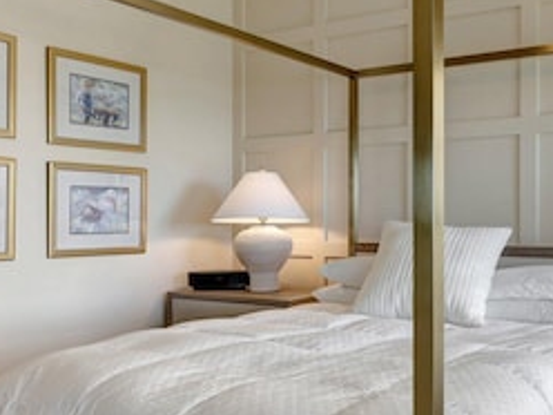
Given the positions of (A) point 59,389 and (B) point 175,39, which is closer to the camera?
(A) point 59,389

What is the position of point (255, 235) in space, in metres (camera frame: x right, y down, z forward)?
(-0.09, 0.15, 3.49)

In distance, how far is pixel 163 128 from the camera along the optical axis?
3840mm

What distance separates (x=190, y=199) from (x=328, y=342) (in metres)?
2.11

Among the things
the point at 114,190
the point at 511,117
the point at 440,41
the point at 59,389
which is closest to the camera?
the point at 440,41

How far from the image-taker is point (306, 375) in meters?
1.60

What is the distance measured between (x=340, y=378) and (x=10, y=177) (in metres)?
2.12

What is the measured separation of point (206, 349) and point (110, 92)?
2.00 metres

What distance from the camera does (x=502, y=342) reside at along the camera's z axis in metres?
2.00

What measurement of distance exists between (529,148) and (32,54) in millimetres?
2266

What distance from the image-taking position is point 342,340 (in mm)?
2045

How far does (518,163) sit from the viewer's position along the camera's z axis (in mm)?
2982

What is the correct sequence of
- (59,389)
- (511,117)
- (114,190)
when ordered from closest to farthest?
(59,389)
(511,117)
(114,190)

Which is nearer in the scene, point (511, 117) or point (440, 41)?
point (440, 41)

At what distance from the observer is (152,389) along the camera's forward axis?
1.55 metres

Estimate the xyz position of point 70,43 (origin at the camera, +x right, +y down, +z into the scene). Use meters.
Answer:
(-0.93, -0.76, 3.42)

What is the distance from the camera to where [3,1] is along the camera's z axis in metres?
3.18

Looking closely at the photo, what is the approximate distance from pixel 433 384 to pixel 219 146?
3238 mm

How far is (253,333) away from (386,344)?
44 centimetres

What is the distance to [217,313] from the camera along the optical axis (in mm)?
3466

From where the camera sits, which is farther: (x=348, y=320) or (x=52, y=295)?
(x=52, y=295)

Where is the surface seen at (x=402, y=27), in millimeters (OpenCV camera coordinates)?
(663, -925, 3462)

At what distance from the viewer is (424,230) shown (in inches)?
39.1
